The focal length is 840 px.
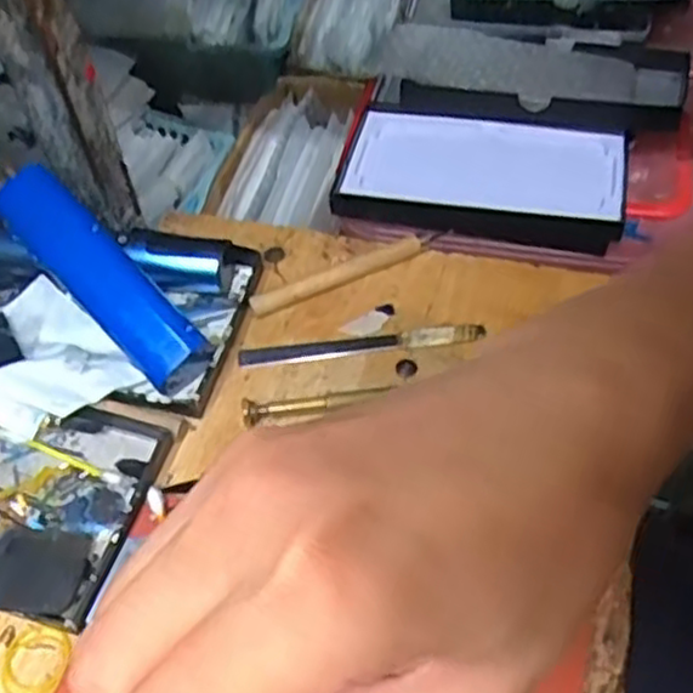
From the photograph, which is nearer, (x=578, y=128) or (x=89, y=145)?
(x=89, y=145)

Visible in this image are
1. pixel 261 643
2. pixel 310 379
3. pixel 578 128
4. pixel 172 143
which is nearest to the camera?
pixel 261 643

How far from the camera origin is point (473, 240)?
511 millimetres

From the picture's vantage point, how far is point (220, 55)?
751 millimetres

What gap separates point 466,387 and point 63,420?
0.27 meters

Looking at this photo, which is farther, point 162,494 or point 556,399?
point 162,494

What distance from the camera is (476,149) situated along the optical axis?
21.02 inches

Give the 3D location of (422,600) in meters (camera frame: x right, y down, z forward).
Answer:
(0.014, 0.046, 0.152)

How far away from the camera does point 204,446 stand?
41.0 cm

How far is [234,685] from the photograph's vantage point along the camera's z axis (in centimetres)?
15.0

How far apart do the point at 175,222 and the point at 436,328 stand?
17.3 centimetres

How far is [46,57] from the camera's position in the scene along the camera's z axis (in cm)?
38.9

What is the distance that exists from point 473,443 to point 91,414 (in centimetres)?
27.5

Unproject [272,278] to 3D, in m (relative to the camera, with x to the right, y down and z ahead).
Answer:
(-0.041, -0.038, 0.470)

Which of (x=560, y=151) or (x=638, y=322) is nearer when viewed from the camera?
(x=638, y=322)

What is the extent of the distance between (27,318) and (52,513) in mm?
112

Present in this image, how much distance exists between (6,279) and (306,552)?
0.37 metres

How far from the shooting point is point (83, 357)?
41.7cm

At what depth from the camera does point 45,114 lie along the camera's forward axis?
16.29 inches

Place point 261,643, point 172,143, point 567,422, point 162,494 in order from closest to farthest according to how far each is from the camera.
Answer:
point 261,643 < point 567,422 < point 162,494 < point 172,143

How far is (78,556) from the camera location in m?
0.38

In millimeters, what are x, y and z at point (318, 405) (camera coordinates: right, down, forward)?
(-14, 29, 413)

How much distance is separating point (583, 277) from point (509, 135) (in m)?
0.13
